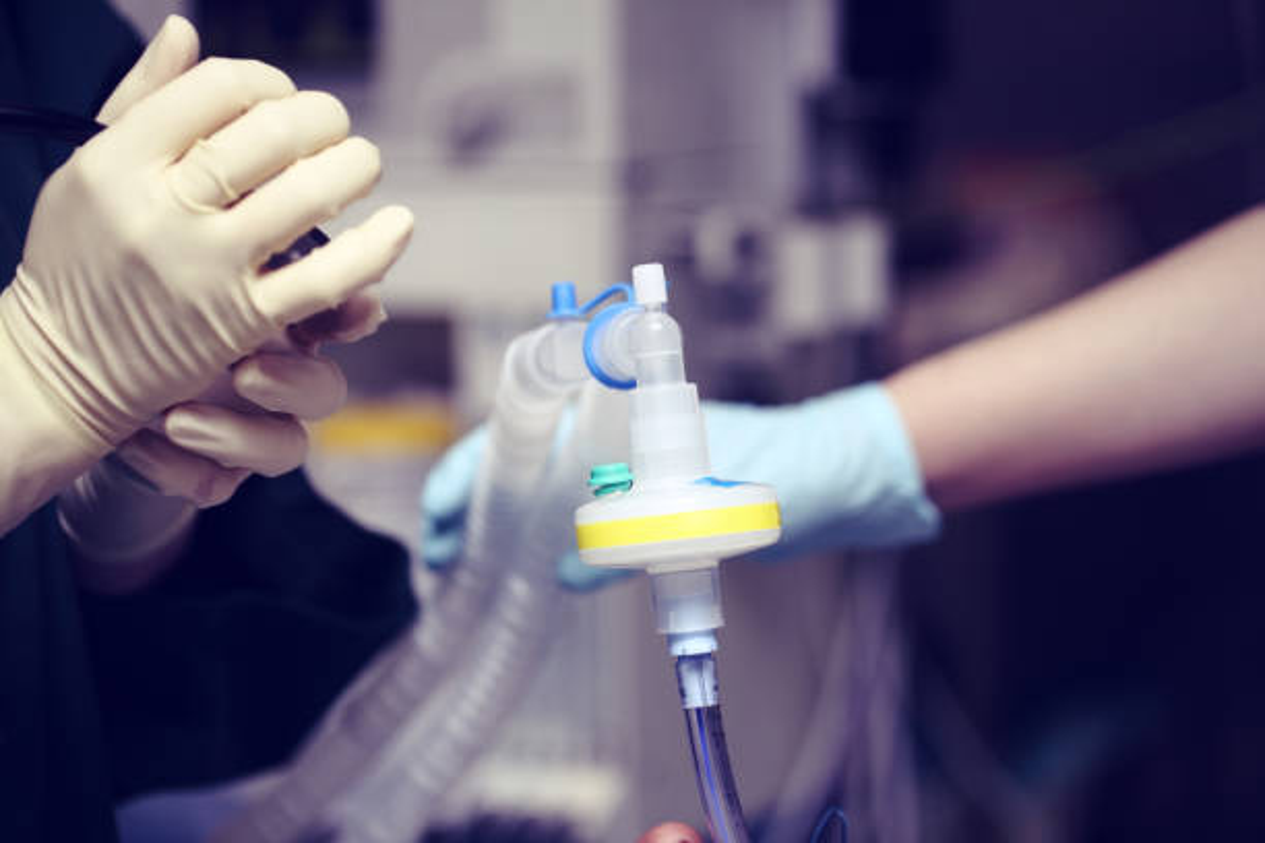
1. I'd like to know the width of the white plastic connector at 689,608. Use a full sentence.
From the image, the width of the white plastic connector at 689,608 is estimated at 22 mm.
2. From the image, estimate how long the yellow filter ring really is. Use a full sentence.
The true length of the yellow filter ring, not its pixel size, is 67 mm.
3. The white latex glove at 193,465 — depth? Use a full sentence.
The distance between the lens and the white latex glove at 193,465 is 636 mm.
